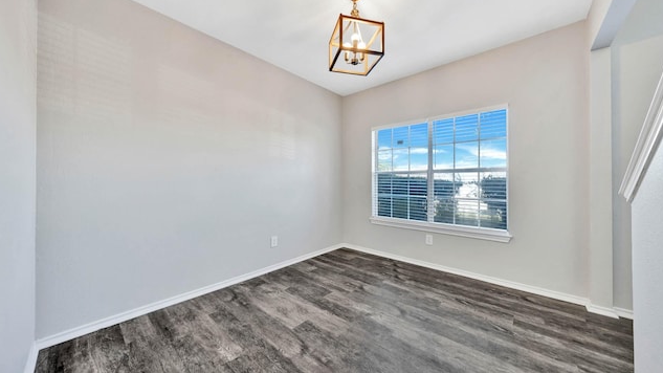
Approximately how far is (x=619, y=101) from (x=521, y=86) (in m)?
0.74

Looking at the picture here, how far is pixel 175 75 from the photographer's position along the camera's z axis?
224 cm

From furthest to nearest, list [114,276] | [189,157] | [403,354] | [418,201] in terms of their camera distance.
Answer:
1. [418,201]
2. [189,157]
3. [114,276]
4. [403,354]

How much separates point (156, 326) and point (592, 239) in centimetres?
377

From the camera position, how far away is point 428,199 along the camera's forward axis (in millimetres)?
3226

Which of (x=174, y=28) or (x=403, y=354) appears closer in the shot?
(x=403, y=354)

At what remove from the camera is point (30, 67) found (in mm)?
1490

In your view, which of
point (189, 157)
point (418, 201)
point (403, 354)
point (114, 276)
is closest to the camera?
point (403, 354)

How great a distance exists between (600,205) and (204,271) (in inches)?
147

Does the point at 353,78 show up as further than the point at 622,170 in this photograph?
Yes

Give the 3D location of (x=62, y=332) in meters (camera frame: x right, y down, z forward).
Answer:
(-1.94, 1.05, 1.72)

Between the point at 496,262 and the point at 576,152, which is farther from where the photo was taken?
the point at 496,262

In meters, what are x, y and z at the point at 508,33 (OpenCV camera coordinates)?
(1.78, -1.54, 2.38)

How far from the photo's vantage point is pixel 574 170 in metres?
2.25

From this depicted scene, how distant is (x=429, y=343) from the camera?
173 cm

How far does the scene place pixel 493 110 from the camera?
8.83 ft

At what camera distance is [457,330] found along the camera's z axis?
1860 millimetres

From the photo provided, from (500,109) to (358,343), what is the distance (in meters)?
2.78

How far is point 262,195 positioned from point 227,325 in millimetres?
1464

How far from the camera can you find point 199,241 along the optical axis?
2.43 m

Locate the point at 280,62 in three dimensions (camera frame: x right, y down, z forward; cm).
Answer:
(-65, -157, 300)

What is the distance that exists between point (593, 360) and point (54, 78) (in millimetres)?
4130

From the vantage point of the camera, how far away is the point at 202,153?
2.45 metres
